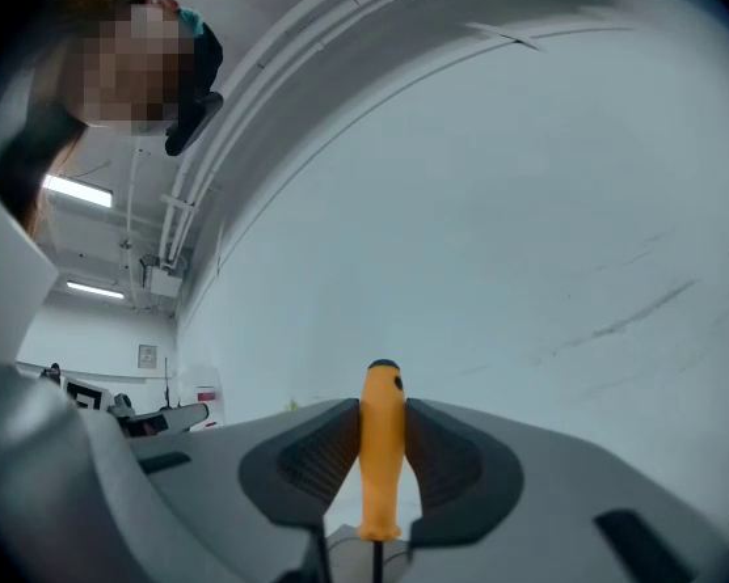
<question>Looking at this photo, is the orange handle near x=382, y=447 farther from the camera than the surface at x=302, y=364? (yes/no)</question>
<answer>No</answer>
